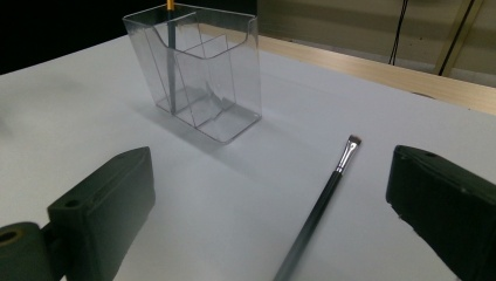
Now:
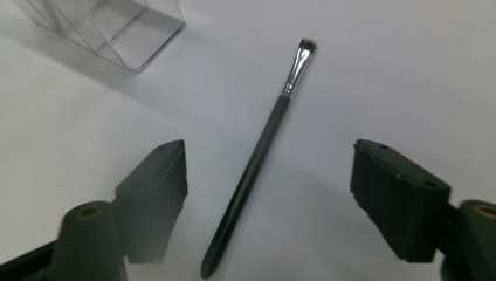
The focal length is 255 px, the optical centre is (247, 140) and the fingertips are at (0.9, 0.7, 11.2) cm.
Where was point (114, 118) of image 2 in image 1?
[205, 173]
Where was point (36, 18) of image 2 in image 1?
[161, 101]
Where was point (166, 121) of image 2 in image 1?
[244, 179]
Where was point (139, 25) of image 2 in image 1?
[229, 114]
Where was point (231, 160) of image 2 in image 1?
[294, 213]
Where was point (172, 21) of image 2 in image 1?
[253, 114]
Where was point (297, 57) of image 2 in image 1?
[347, 147]
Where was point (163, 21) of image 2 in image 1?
[246, 113]
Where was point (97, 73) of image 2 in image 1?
[195, 141]
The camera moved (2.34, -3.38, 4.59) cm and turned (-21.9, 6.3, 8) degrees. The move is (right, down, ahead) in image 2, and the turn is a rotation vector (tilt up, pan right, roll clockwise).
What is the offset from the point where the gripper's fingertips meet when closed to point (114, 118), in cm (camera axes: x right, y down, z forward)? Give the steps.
Same point in image 1: (205, 173)
Lens distortion: small
With the camera's turn undone = (205, 173) rotated by (21.9, -6.3, -8) degrees = (172, 82)
Disparity in x = 172 - 114 = 58 px
Pixels from centre = 172 - 247 = -75 px
Depth = (focal length × move right - pixels from centre × move ahead) / disparity = (255 × 2.34 - (-75) × 4.59) / 58 = (596.7 - (-344.25)) / 58 = 940.95 / 58 = 16.2 cm
Right of the camera = (x - centre x) × depth / focal length = (114 - 247) × 16.2 / 255 = -8.4 cm
Down from the camera = (y - centre y) × depth / focal length = (118 - 140) × 16.2 / 255 = -1.4 cm
From the fingertips = (right, down, depth) - fingertips = (-8.4, -1.4, 16.2) - (0.9, 0.7, 11.2) = (-9.3, -2.1, 5.0) cm
Between the fingers? no
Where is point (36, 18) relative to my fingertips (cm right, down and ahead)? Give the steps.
Same point in image 1: (161, 101)
Lens distortion: small
With the camera's turn undone = (161, 101) rotated by (21.9, -6.3, -8) degrees = (100, 3)
Disparity in x = 100 - 36 = 64 px
Pixels from centre = 100 - 247 = -147 px
Depth = (focal length × move right - pixels from centre × move ahead) / disparity = (255 × 2.34 - (-147) × 4.59) / 64 = (596.7 - (-674.73)) / 64 = 1271.43 / 64 = 19.9 cm
Right of the camera = (x - centre x) × depth / focal length = (36 - 247) × 19.9 / 255 = -16.5 cm
Down from the camera = (y - centre y) × depth / focal length = (18 - 140) × 19.9 / 255 = -9.5 cm
From the fingertips = (right, down, depth) - fingertips = (-16.5, -9.5, 19.9) - (0.9, 0.7, 11.2) = (-17.4, -10.2, 8.7) cm
Between the fingers? no
